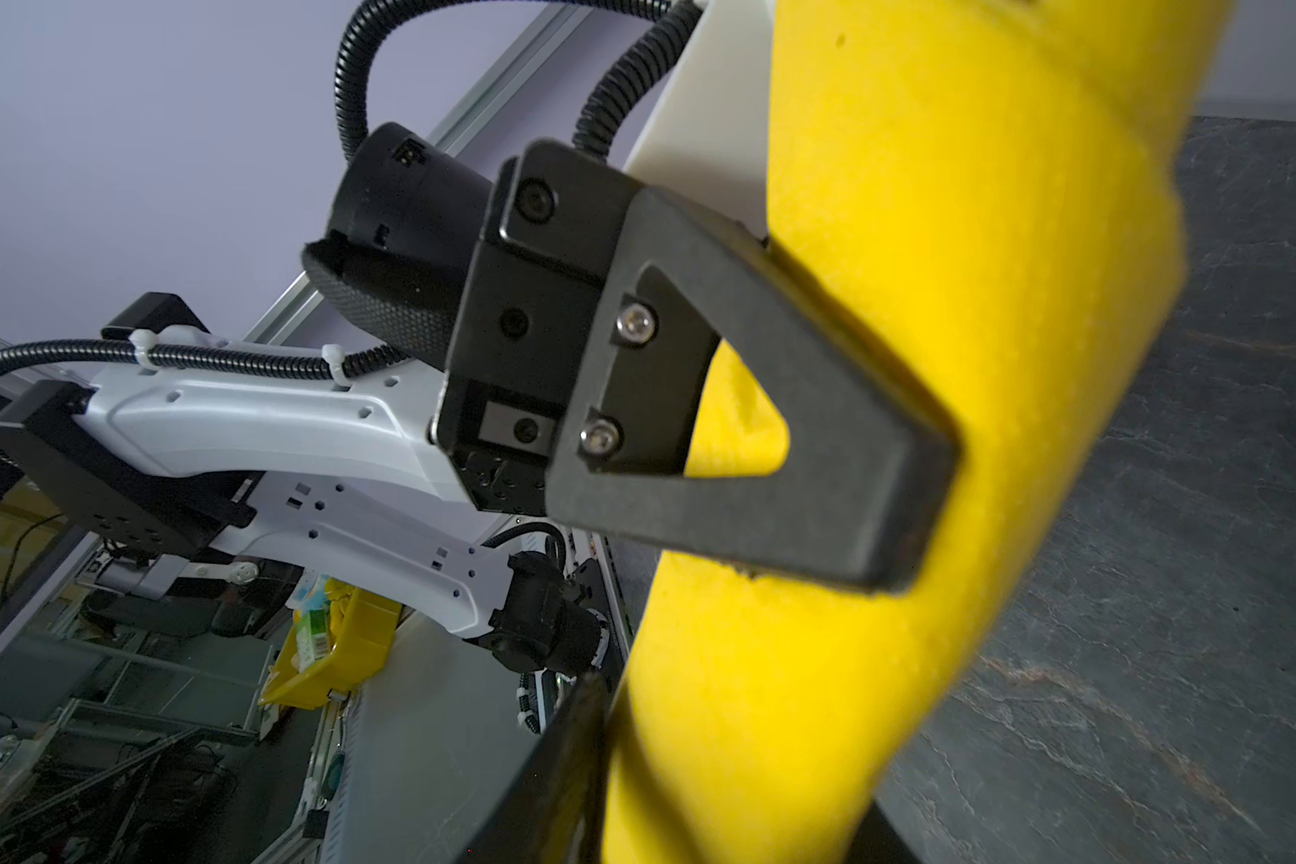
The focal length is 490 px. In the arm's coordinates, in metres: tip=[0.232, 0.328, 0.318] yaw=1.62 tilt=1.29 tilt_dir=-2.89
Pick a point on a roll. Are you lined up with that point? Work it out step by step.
Roll: at (923, 363)
Spot straight below the gripper: (992, 844)
Error right in the image ~ 0.060 m (measured parallel to the ground, though from here the point appears left of the landing spot)
Error up in the image ~ 0.008 m
Image right, in the arm's axes = (cos(yaw), sin(yaw)) = (cos(1.62), sin(1.62)) = (-0.049, 0.999)
Image up, in the arm's axes = (-sin(yaw), cos(yaw)) = (-0.999, -0.049)
Move = error right * image right + error up * image up = 0.060 * (-0.049, 0.999) + 0.008 * (-0.999, -0.049) = (-0.011, 0.060) m
New position = tip + move = (0.232, 0.328) + (-0.011, 0.060) = (0.221, 0.388) m
Distance to move = sqrt((-0.011)**2 + 0.060**2) = 0.061 m
Lined up (within 0.02 m)? 0.061 >= 0.02, so no
